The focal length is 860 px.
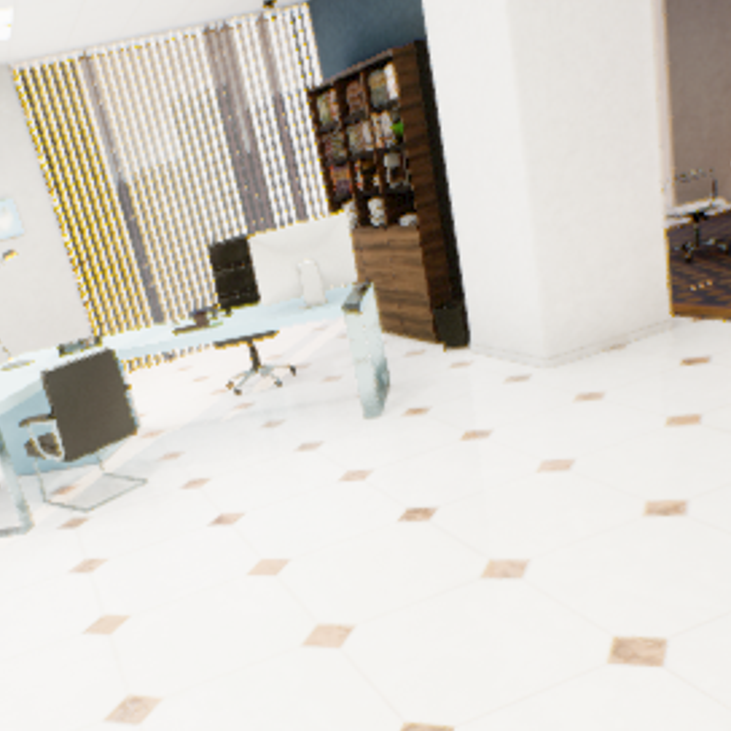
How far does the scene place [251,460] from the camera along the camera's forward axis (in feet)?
17.4

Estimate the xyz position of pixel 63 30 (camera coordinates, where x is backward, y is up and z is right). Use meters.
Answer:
(-7.39, 2.62, -2.49)

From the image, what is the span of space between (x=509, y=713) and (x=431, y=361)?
4.55 meters

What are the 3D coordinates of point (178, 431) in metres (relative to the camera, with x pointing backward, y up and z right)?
(-6.38, -0.53, -1.42)

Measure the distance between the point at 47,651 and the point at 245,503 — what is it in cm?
149

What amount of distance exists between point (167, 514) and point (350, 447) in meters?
1.18

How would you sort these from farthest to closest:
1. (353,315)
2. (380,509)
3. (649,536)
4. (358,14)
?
(358,14)
(353,315)
(380,509)
(649,536)

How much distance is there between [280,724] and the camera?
2551 mm

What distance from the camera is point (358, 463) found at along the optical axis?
4.86m

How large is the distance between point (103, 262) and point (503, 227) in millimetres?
60674

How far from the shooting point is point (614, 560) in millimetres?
3230

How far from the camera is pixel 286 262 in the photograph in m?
5.63

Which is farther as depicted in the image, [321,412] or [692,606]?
[321,412]

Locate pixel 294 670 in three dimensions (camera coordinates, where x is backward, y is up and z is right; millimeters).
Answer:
(-2849, -1073, -252)

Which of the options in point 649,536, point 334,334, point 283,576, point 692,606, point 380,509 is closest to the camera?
point 692,606

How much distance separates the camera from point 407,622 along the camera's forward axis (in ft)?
9.98

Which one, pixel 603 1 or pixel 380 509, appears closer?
pixel 380 509

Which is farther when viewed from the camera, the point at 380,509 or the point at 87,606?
the point at 380,509

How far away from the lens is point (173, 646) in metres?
3.17

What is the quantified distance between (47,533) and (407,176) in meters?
4.39

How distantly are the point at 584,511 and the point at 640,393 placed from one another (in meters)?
1.58

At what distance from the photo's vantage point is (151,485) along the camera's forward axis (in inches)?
206

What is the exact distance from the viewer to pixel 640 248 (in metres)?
6.17
